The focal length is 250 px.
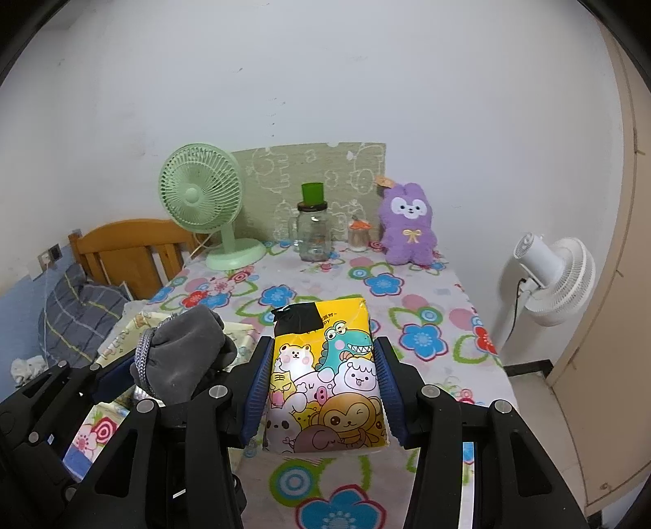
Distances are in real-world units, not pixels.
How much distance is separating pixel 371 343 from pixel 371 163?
619 millimetres

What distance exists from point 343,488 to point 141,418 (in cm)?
22.7

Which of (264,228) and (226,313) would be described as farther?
(264,228)

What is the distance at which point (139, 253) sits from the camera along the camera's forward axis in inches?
31.57

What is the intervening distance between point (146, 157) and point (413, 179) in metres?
0.870

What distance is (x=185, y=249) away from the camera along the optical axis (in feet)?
2.641

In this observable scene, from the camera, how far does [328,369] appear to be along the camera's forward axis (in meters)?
0.097

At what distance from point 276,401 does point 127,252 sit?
1.075 meters

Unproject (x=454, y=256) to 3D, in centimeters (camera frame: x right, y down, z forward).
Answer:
(40.4, -3.1, 71.8)

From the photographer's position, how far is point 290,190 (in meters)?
0.691

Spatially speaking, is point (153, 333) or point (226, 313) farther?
point (226, 313)

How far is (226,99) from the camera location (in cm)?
57.2

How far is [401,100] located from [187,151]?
21.06 inches

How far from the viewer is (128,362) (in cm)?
10.1

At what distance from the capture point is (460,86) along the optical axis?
487 millimetres

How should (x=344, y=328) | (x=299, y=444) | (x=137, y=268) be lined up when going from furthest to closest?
(x=137, y=268), (x=344, y=328), (x=299, y=444)

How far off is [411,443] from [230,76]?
2.692 feet

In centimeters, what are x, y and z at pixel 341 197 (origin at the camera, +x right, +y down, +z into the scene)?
(4.5, -18.7, 68.5)

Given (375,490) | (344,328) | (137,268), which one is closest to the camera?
(344,328)

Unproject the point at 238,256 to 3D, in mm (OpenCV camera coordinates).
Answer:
(-225, -22, 628)

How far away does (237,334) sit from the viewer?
272 mm

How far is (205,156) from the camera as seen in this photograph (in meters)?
0.449

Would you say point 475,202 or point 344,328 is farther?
point 475,202
